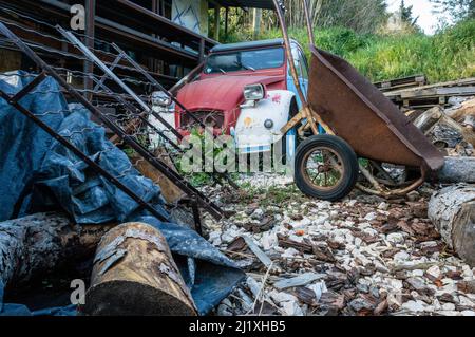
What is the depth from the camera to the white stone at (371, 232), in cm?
234.2
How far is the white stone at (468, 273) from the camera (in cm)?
180.8
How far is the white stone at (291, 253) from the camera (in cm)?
203.9
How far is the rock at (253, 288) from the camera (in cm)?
162.3
